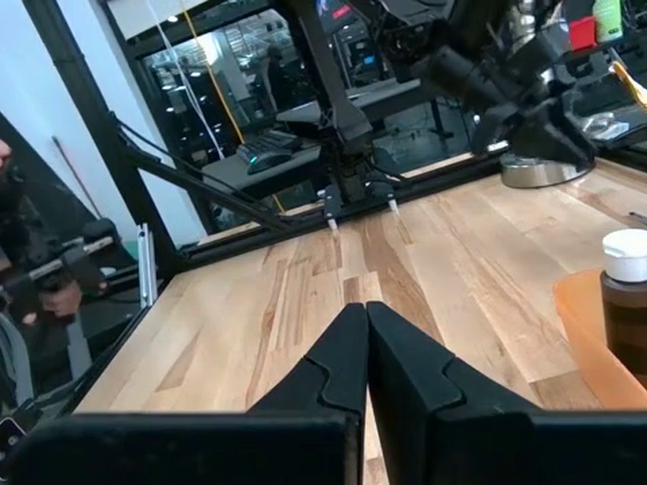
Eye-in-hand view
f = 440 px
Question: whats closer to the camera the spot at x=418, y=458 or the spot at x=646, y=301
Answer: the spot at x=418, y=458

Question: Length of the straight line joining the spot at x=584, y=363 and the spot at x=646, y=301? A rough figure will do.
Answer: 6 centimetres

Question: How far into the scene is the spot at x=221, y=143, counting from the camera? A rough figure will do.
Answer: 357 centimetres

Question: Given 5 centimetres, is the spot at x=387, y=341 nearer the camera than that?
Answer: nope

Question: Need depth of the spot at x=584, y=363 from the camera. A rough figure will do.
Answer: 28 centimetres

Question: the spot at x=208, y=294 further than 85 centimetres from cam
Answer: nope

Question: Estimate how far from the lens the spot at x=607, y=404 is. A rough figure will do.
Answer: 27 centimetres

